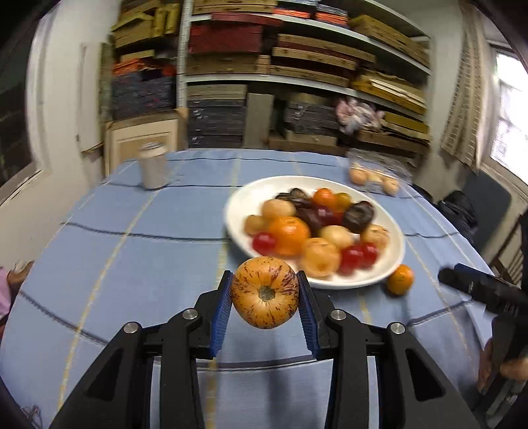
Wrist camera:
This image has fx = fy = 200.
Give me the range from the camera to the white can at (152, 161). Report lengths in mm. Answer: About 337 millimetres.
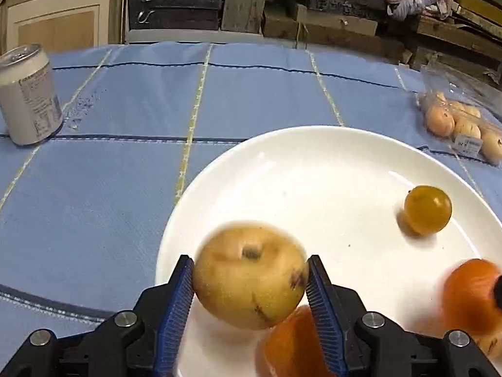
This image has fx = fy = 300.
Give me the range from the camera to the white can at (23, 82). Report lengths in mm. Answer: About 196 millimetres.
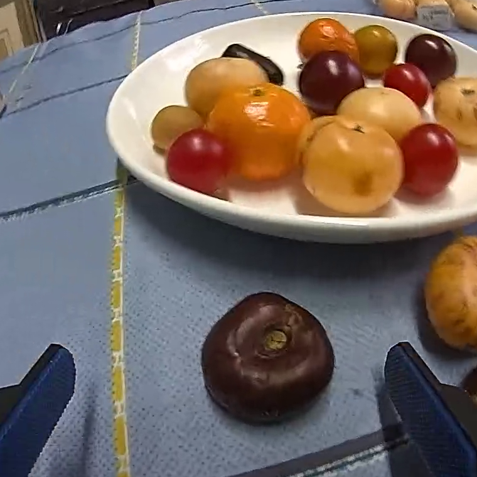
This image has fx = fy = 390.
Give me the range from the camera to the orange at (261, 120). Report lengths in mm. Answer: About 157 millimetres.
